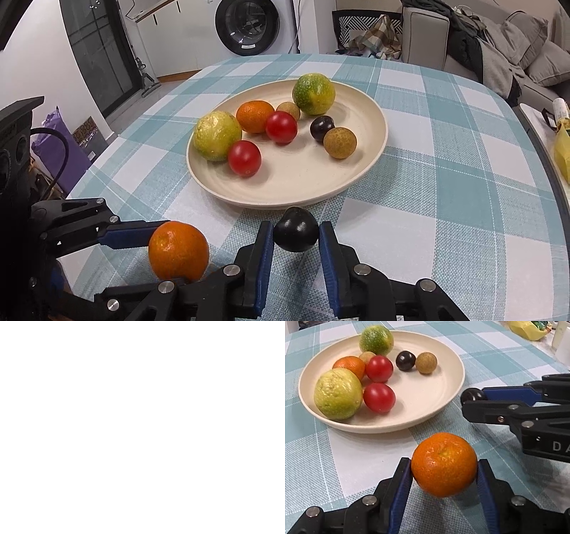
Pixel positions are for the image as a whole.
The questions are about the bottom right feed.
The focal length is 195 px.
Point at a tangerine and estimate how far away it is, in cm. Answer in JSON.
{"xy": [444, 464], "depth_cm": 10.7}
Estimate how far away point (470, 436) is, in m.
0.20
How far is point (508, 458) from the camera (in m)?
0.18
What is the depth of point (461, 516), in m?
0.14
